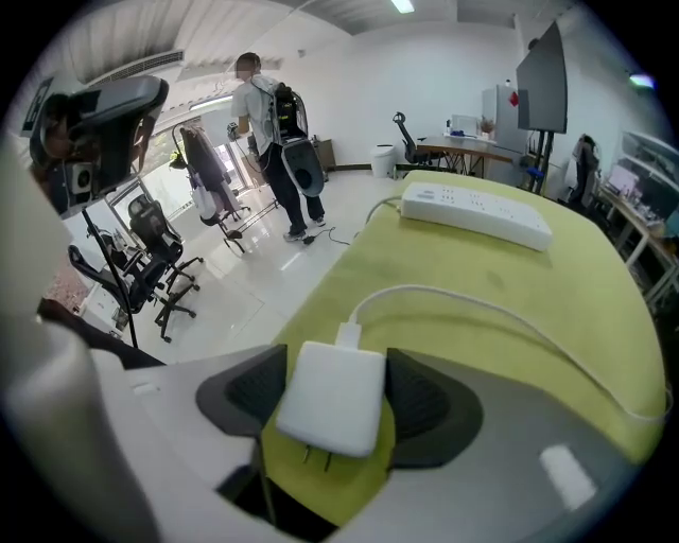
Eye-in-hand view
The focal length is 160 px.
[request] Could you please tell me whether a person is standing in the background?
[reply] Yes, a person is standing in the background.
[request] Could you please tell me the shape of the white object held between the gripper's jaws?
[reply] It is roughly square with rounded corners.
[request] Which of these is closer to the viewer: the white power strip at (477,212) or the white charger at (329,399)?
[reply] white charger
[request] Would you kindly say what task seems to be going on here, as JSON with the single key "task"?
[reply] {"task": "plugging a white charger into a power strip"}
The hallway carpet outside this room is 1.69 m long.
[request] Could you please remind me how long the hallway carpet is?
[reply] The hallway carpet is 1.69 m long.
